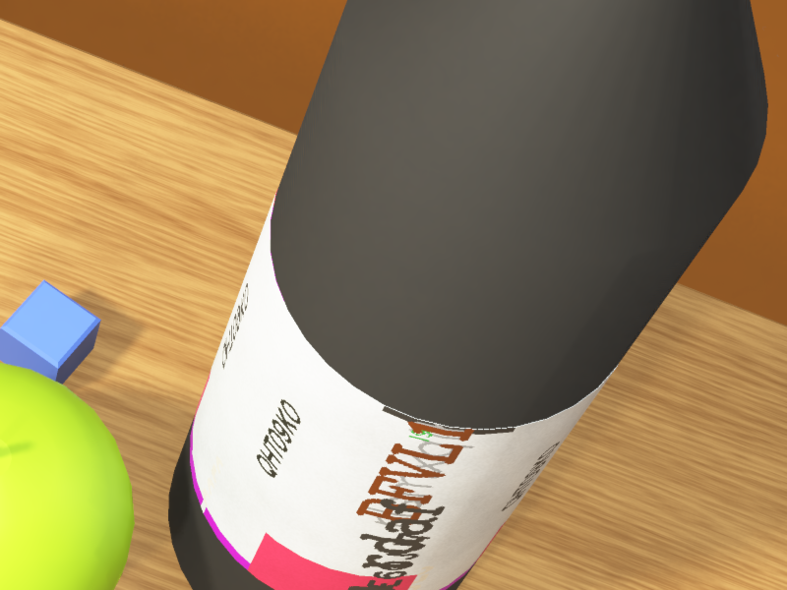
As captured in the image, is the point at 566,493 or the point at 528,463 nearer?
the point at 528,463

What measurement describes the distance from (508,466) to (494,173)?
0.118 meters

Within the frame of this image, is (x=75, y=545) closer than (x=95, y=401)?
Yes

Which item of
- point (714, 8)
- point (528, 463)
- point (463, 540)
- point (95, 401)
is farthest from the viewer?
point (95, 401)

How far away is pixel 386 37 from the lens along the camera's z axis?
41.7cm

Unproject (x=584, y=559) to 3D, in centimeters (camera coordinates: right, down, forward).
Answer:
(5.6, 7.8, 64.8)

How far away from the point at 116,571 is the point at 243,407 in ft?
0.213

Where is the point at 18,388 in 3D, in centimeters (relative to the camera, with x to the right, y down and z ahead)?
(-9.5, 2.4, 55.5)

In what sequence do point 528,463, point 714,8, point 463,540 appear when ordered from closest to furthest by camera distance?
1. point 714,8
2. point 528,463
3. point 463,540

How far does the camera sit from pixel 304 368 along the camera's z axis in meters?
0.490

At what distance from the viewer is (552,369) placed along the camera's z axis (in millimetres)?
460

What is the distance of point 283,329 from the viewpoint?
49.1 cm

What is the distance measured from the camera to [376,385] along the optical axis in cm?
47.5

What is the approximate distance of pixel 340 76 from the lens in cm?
42.9

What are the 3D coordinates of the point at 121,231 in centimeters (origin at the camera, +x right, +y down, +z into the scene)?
(-8.2, -1.9, 66.4)

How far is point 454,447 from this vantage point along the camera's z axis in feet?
1.609

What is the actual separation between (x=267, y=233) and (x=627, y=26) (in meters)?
0.133

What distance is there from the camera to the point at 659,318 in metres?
0.695

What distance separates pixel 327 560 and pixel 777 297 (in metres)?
1.079

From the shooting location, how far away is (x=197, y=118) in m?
0.690

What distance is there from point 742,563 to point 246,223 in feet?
0.598

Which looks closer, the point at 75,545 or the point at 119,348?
the point at 75,545

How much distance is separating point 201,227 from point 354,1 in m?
0.250
